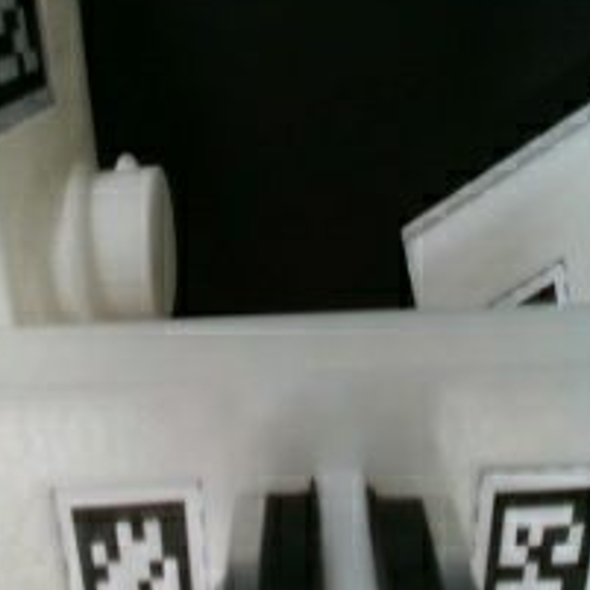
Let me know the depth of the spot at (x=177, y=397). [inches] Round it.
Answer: Approx. 3 in
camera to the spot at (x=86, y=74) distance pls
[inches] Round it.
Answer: Approx. 5 in
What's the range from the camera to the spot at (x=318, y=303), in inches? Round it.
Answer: Approx. 5 in
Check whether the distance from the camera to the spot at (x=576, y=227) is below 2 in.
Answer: No
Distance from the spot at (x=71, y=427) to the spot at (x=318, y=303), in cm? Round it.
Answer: Approx. 8 cm
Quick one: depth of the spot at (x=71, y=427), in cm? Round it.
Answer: Approx. 7 cm
